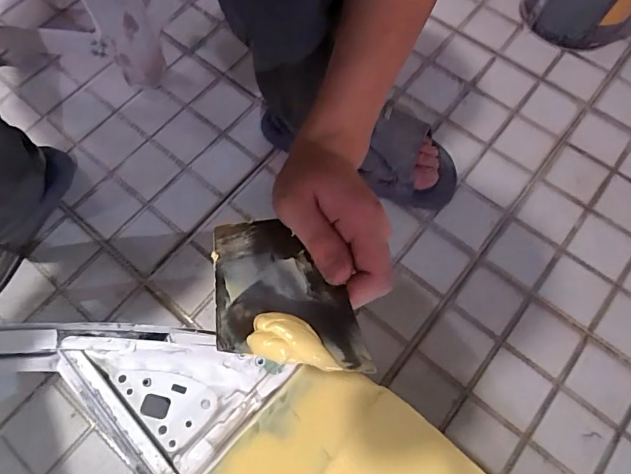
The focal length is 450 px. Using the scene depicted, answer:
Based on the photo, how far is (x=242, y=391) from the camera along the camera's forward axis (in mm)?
420

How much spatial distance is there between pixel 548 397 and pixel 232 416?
0.37 meters

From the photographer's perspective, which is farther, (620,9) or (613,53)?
(613,53)

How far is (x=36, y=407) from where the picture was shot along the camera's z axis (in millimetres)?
504

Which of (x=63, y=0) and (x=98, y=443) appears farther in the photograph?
(x=63, y=0)

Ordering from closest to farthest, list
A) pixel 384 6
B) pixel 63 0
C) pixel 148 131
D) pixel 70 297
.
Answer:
pixel 384 6, pixel 70 297, pixel 148 131, pixel 63 0

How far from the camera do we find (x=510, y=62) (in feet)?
2.42

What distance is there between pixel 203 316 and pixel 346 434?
0.840 feet

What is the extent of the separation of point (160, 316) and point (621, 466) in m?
0.55

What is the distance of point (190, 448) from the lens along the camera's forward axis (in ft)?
1.30

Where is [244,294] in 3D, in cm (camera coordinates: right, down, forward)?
(-4.3, 3.3, 26.1)

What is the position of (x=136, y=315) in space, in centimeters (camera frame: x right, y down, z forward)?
(-22.6, 9.9, 55.1)

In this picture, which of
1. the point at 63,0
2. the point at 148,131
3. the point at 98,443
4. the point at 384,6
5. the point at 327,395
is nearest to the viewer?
the point at 384,6

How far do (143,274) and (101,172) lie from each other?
16.9 centimetres

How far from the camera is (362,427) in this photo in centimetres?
37.3

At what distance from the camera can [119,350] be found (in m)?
0.44

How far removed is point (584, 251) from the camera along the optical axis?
2.063 ft

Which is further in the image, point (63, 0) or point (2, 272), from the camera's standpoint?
point (63, 0)

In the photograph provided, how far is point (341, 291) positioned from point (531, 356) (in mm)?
403

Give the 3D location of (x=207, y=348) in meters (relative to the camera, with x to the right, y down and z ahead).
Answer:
(-0.107, 0.108, 0.435)

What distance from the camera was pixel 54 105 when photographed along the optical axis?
0.65 meters

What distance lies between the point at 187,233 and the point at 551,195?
1.621ft

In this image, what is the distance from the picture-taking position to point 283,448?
370 millimetres
